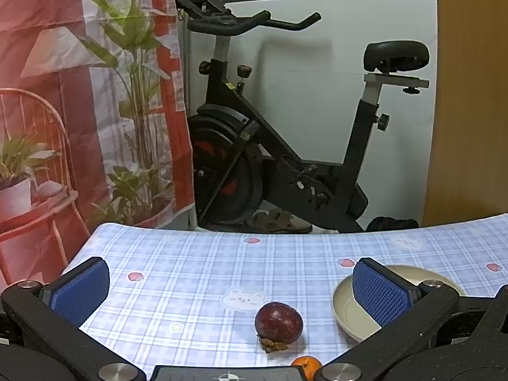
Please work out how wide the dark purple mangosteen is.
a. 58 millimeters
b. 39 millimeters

a.

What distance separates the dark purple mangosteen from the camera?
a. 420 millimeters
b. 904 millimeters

a.

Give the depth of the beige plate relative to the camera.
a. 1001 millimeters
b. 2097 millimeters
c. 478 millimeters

c.

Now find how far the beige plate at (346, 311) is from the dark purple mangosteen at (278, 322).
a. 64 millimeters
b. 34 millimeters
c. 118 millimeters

c.

